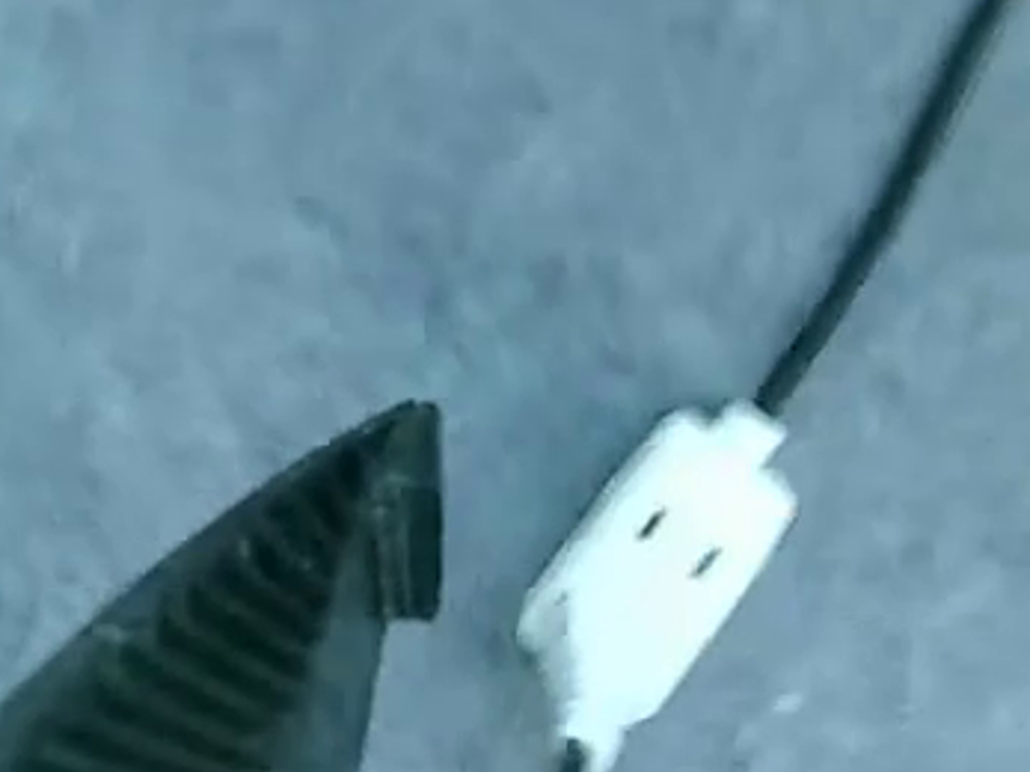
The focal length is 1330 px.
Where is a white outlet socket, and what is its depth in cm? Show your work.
Position in the image: (657, 565)
Opposite edges: (553, 709), (766, 413)
Span in the image = √((766 − 553)² + (709 − 413)²) = 365 px
True span ≈ 6.6 cm
Depth = focal length × true span / span in the image = 1330 × 6.6 / 365 = 24.0 cm
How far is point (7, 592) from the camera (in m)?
0.264
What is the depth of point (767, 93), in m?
0.247
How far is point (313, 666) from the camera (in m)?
0.095
